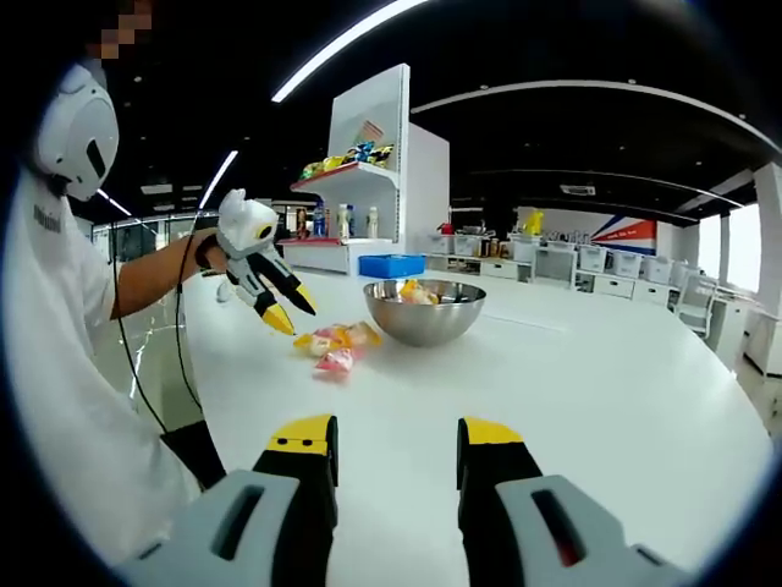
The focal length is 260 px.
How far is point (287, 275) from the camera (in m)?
0.350
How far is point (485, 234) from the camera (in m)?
2.766
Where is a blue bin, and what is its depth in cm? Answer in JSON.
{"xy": [373, 265], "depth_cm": 112.1}
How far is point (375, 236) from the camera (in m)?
1.360
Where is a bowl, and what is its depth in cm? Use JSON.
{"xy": [417, 324], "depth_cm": 34.4}
